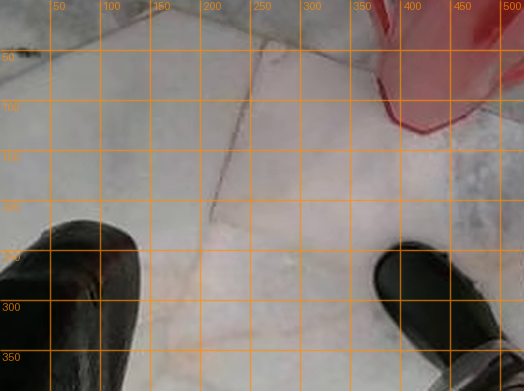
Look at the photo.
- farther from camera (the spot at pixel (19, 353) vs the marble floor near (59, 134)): marble floor near (59, 134)
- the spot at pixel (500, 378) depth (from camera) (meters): 0.40
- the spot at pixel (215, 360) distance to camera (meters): 0.66
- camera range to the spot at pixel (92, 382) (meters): 0.08
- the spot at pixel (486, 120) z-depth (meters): 0.61
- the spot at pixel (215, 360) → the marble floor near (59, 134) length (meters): 0.24
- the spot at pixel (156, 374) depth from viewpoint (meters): 0.67
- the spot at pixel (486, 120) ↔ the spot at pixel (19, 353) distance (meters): 0.59
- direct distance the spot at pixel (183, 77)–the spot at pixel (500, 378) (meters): 0.37
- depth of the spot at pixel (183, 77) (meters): 0.65
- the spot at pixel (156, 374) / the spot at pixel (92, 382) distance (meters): 0.61
